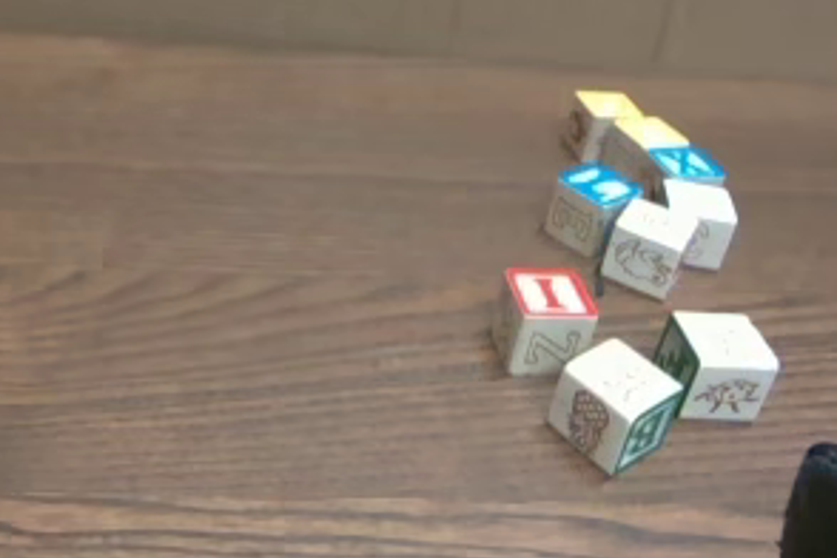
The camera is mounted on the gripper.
1. If the column index for the red-and-white block @ (548,320) were accidentally copied from the pale cream block @ (716,365), would it be too small or too large, with columns numbered left to right? Answer in JSON.
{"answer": "too large"}
2. If you cut out the pale cream block @ (716,365) and the red-and-white block @ (548,320) and pasted them in a row reversing their left-to-right order, which would be leftmost, the pale cream block @ (716,365) or the red-and-white block @ (548,320)? Answer in JSON.
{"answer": "the pale cream block"}
